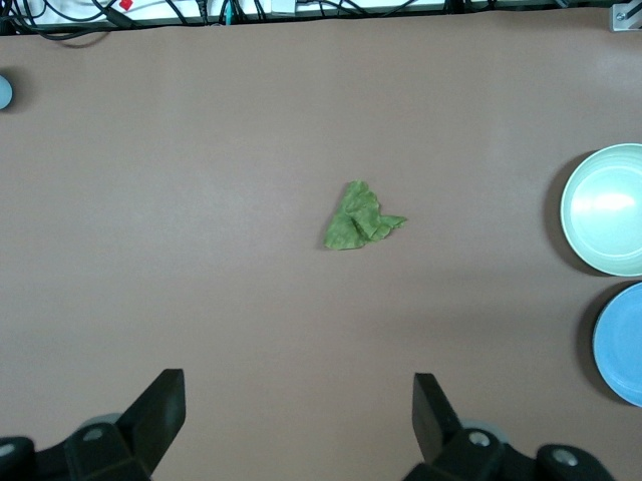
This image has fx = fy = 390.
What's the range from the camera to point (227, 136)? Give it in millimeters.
about 622 mm
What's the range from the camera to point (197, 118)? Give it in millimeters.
about 623 mm
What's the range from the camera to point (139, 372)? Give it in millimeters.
about 627 mm
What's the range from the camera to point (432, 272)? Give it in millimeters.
about 612 mm
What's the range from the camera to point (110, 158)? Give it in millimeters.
about 628 mm
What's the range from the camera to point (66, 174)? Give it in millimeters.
about 631 mm
